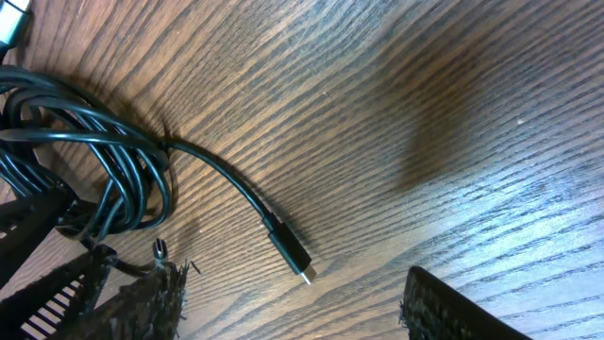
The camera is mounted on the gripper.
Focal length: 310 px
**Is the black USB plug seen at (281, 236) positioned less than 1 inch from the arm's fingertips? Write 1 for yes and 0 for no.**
0

